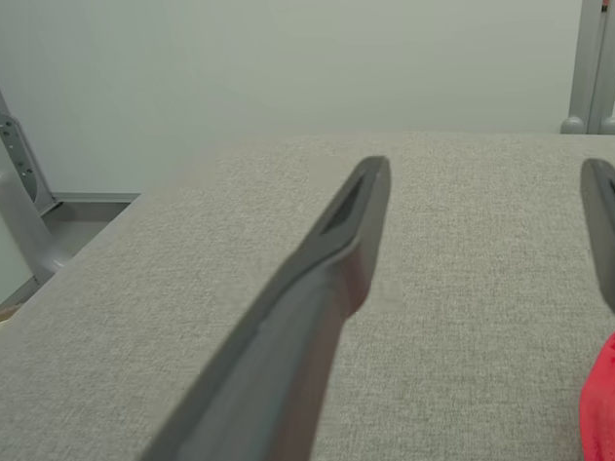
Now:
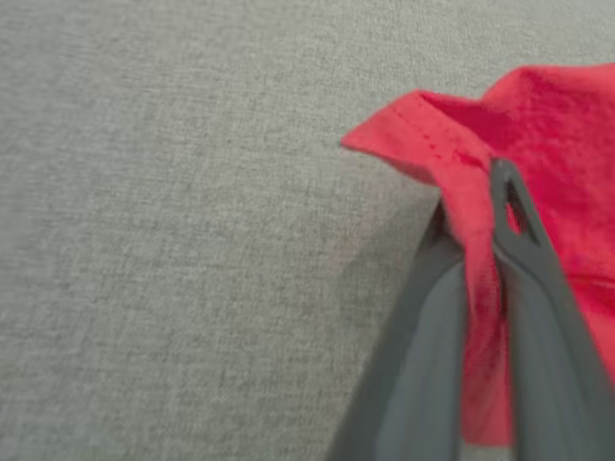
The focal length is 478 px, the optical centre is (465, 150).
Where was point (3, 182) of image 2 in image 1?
[375, 360]
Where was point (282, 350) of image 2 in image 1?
[556, 454]
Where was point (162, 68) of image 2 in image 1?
[434, 276]
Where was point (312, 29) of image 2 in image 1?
[511, 231]
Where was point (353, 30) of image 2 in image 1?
[537, 227]
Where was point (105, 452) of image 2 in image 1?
out of view
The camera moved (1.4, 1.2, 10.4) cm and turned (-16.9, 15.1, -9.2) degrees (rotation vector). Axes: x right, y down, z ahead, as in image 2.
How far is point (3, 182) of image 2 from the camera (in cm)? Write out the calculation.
Same point in image 1: (375, 360)
Lens distortion: too large to triangulate
Depth ≈ 13.1 cm
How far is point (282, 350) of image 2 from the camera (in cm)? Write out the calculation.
Same point in image 1: (556, 454)
Lens distortion: small
Without the rotation = (556, 454) rotated by (16.9, -15.1, 9.2) degrees = (392, 282)
Parallax in x = 392 − 282 = 110 px
Pixels from centre = 392 − 465 = -73 px
Depth = (focal length × move right − pixels from centre × move ahead) ÷ parallax = (478 × 1.4 − (-73) × 10.4) ÷ 110 = (669.2 − (-759.2)) ÷ 110 = 1428.4 ÷ 110 = 13.0 cm
